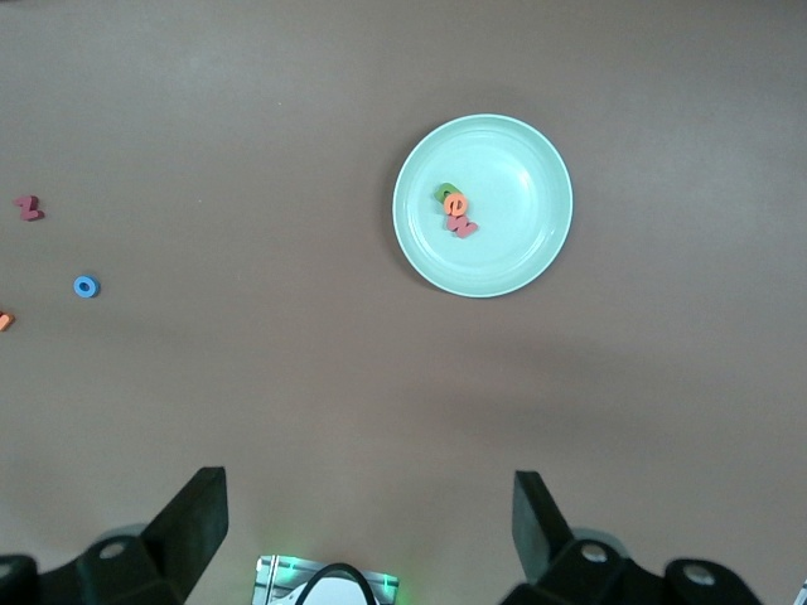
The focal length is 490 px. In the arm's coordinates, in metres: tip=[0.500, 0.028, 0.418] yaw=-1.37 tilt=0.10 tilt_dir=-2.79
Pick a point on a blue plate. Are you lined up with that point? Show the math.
Blue plate: at (511, 175)
Where the gripper would land: (388, 279)
Offset right in the image ≈ 0.139 m
Offset up in the image ≈ 0.117 m
Image right, in the arm's axes = (cos(yaw), sin(yaw)) = (cos(-1.37), sin(-1.37)) = (0.199, -0.980)
Image up, in the arm's axes = (-sin(yaw), cos(yaw)) = (0.980, 0.199)
Move = offset right × image right + offset up × image up = 0.139 × (0.199, -0.980) + 0.117 × (0.980, 0.199) = (0.142, -0.113) m
Target = tip + move = (0.500, 0.028) + (0.142, -0.113) = (0.642, -0.085) m
Distance to move = √(0.142² + (-0.113)²) = 0.181 m
Lined up (within 0.02 m)? 0.181 ≥ 0.02, so no
